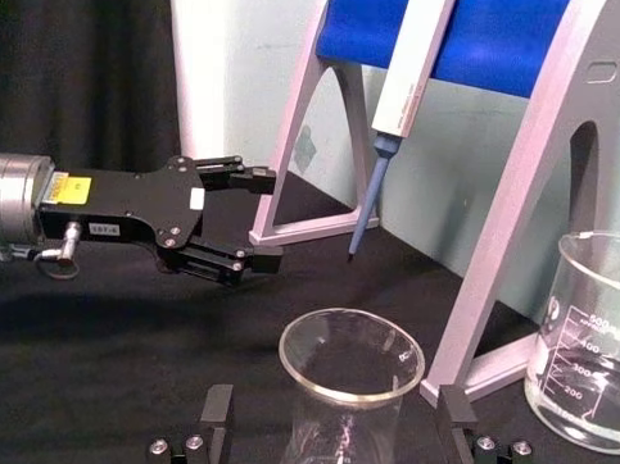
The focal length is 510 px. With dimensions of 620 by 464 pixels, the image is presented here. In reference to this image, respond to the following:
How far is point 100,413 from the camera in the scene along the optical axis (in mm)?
321

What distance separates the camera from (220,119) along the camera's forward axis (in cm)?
106.4

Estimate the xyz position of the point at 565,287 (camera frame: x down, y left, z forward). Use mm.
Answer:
(34, -156, 307)

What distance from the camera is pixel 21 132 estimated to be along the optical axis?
2.911ft

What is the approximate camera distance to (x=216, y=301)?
451 millimetres

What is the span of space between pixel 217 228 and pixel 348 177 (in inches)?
7.91

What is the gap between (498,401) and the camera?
1.153ft

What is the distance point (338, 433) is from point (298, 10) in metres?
0.70

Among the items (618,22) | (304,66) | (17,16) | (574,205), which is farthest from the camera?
(17,16)

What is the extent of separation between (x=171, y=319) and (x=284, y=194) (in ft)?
1.13

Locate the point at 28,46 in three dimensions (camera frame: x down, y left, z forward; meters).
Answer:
(-0.311, 0.471, 0.846)

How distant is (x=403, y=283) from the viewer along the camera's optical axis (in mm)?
504

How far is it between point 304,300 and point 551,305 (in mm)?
214

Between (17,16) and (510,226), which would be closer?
(510,226)

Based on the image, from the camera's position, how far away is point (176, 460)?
13.3cm

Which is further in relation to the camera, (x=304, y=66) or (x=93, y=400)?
(x=304, y=66)

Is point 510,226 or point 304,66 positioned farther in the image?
point 304,66

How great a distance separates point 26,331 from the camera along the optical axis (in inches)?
15.48

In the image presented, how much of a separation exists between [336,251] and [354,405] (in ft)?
1.40

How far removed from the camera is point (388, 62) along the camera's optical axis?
0.41 m

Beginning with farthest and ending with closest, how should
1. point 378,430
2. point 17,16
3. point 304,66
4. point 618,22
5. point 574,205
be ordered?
point 17,16
point 304,66
point 574,205
point 618,22
point 378,430

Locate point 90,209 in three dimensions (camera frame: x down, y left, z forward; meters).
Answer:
(-0.014, 0.134, 0.309)
